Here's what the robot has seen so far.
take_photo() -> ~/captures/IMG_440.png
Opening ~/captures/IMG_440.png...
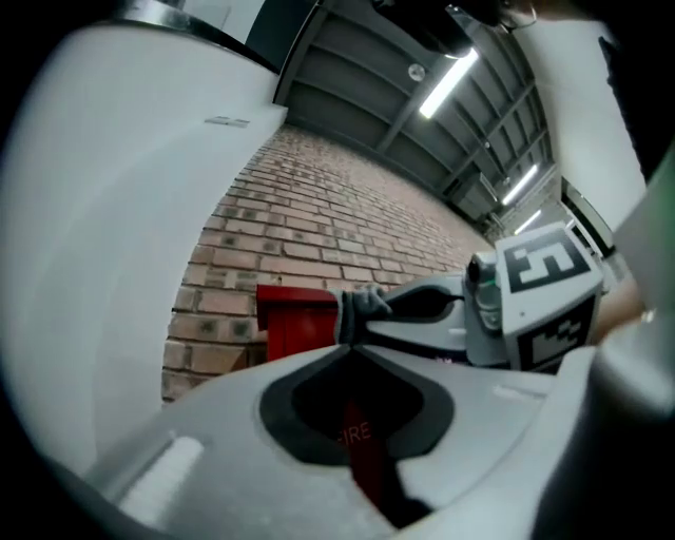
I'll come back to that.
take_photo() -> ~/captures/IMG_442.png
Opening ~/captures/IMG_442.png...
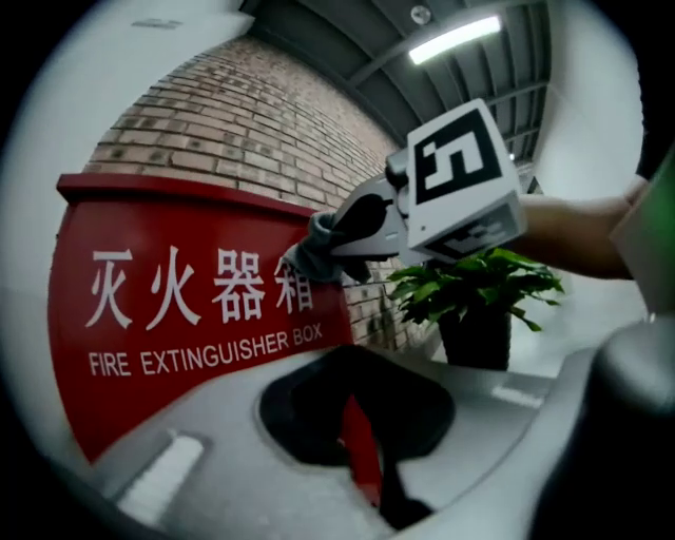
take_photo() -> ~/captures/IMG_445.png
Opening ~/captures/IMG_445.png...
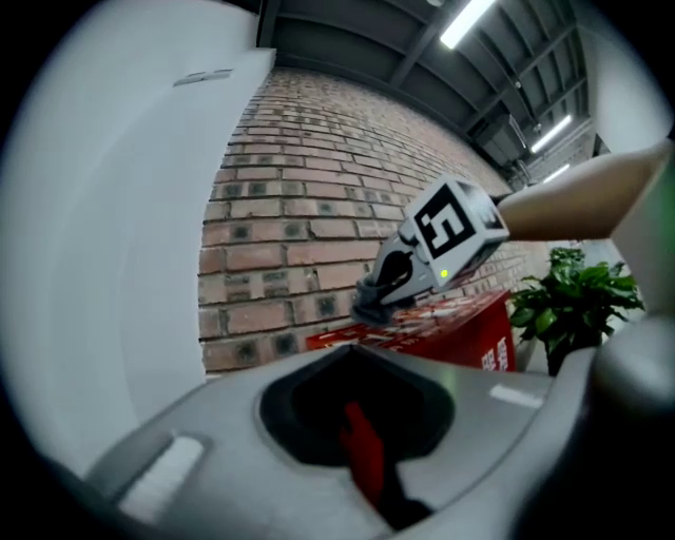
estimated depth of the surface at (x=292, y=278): 310 mm
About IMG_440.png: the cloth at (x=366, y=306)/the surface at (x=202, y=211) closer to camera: the cloth at (x=366, y=306)
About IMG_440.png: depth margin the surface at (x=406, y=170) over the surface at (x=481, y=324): 1980 mm
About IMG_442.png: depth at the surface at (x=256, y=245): 156 mm
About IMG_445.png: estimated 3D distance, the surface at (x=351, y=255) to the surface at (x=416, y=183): 488 mm
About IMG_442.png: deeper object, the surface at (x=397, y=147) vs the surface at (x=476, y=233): the surface at (x=397, y=147)
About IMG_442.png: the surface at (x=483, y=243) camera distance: 80 mm
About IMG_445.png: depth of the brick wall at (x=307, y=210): 369 mm
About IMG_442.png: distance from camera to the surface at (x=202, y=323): 103 mm
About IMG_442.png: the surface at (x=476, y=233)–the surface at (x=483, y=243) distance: 19 mm
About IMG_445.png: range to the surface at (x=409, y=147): 718 mm
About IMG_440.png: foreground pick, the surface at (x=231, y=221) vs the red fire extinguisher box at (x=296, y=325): the red fire extinguisher box at (x=296, y=325)
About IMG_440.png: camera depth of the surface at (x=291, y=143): 1007 mm
